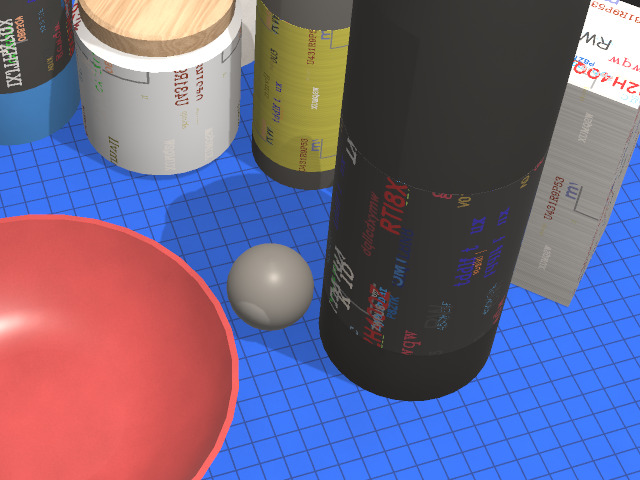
**From the camera, how far is pixel (64, 150) (m)?**
0.753 m.

**distance from camera to pixel (138, 380) (m)?**
0.660 m.

**Now find how far pixel (533, 241) is from the ball near (270, 286). Measure in m.**
0.134 m.

**what depth is the ball near (270, 286) at
Measure in m.**
0.657 m.

**I need the actual distance from pixel (260, 414) to pixel (138, 380), not the on-screen one. Measure in m.**
0.060 m.

